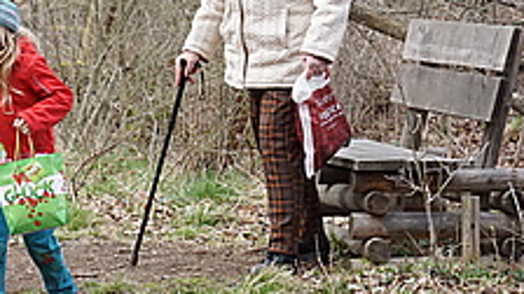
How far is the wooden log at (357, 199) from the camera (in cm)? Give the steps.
Edge pixels: (318, 197), (396, 201)
Physical span ≈ 37.8 cm
Span in the image = √((396 − 318)² + (201 − 197)²) = 78 px
Focal length ≈ 2700 px
Distance from the camera = focal length × physical span / span in the image = 2700 × 37.8 / 78 = 1308.5 cm
